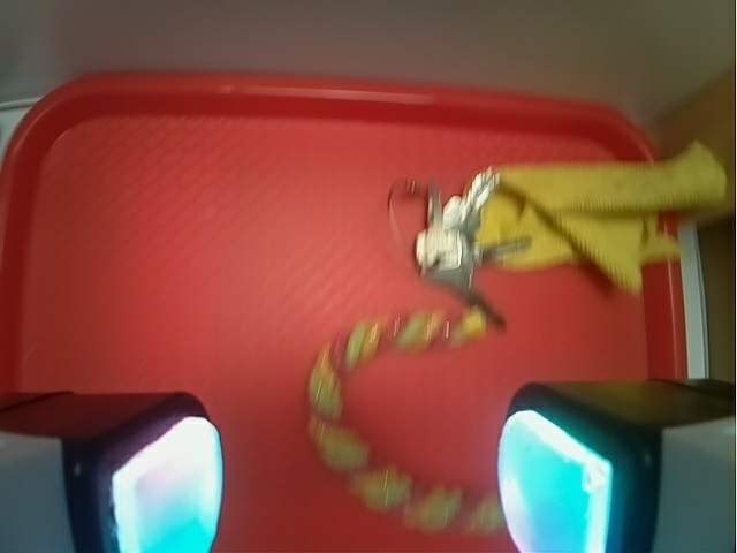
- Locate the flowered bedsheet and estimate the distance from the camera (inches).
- I don't see a flowered bedsheet.
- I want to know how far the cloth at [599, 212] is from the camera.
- 8.4 inches
